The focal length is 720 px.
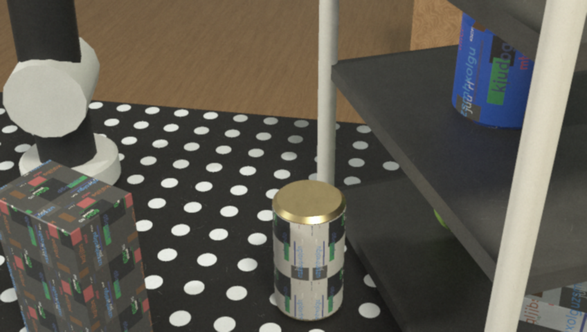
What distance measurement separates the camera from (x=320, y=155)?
805 mm

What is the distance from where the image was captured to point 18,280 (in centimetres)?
60.2

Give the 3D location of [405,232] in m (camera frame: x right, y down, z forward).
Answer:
(0.120, 0.071, 0.767)

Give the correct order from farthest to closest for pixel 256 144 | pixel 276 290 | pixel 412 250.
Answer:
pixel 256 144 > pixel 412 250 > pixel 276 290

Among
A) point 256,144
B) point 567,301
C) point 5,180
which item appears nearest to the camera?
point 567,301

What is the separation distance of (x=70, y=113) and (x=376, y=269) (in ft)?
1.227

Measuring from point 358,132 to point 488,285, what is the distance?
1.129ft

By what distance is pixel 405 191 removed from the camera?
83.3cm

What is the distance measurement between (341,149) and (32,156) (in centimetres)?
38.7

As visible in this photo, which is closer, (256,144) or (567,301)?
(567,301)

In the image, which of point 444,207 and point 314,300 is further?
point 314,300

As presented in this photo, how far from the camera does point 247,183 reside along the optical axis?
0.878m

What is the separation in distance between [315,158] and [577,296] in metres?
0.384

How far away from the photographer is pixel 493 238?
49.7cm

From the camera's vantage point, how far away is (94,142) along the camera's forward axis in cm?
86.4

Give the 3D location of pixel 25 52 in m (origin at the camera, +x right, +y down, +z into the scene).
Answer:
(-0.287, -0.121, 0.769)

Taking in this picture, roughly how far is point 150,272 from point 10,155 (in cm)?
32.3

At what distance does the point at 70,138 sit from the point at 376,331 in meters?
0.415

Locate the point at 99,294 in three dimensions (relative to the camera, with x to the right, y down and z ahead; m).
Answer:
(-0.153, 0.101, 0.565)

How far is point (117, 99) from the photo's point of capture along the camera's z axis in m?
2.504

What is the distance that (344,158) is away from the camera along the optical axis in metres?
0.926

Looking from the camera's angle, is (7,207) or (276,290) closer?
(7,207)

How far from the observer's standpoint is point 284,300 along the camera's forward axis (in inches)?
26.48
